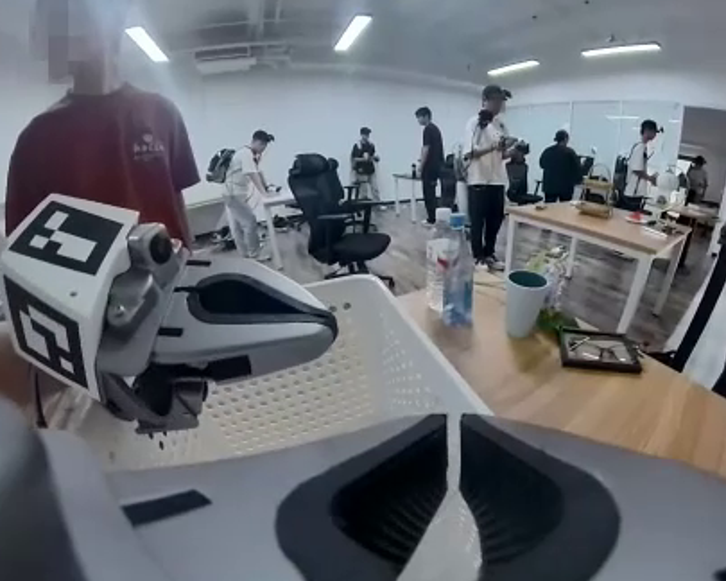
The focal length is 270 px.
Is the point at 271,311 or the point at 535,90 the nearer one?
the point at 271,311

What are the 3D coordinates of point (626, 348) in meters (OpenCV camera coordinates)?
(0.477, 0.119, 0.343)

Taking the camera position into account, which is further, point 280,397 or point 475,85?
point 475,85

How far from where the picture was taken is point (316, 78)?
4103 millimetres

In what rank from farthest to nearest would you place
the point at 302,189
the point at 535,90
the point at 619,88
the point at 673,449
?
the point at 535,90
the point at 619,88
the point at 302,189
the point at 673,449

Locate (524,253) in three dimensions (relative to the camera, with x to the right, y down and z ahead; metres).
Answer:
(1.755, -0.415, 2.612)

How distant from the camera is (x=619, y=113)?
8.469ft

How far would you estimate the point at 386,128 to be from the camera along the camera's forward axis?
4.549 meters

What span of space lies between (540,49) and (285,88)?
4596 mm

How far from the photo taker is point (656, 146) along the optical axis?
217.9 cm

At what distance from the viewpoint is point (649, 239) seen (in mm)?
822

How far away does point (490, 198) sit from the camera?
2109 millimetres

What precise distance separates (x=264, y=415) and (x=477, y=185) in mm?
2297

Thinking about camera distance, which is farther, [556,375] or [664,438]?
[556,375]

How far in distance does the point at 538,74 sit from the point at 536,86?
0.269 metres

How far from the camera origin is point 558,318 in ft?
1.539

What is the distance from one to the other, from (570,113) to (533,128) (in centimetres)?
79.6

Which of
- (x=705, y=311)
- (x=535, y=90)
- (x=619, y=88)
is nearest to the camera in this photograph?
(x=705, y=311)

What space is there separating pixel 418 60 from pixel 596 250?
4.517 m

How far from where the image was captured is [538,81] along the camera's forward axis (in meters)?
3.709

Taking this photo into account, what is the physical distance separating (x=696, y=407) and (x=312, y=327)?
22.32 inches

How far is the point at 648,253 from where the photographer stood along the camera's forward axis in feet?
2.476

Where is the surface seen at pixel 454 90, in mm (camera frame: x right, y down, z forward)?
(1500, -3873, 4284)
